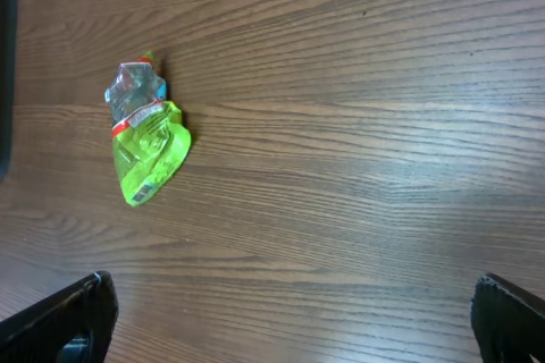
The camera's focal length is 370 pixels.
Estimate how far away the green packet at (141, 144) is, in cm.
40.5
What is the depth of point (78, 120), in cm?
52.4
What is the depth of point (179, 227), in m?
0.441
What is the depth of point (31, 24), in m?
0.581
